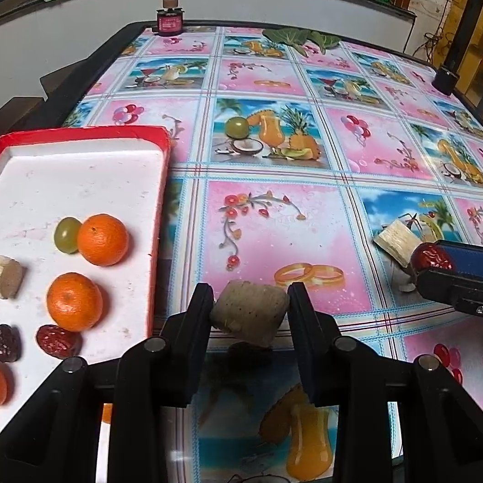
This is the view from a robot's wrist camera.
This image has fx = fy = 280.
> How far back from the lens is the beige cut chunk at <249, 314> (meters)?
0.104 meters
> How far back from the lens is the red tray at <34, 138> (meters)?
0.223 meters
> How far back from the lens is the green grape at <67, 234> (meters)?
0.170 meters
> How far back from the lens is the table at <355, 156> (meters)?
0.301 meters
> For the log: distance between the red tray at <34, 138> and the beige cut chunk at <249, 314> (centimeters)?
28.1 centimeters
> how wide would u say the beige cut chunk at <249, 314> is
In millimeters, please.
27 millimeters
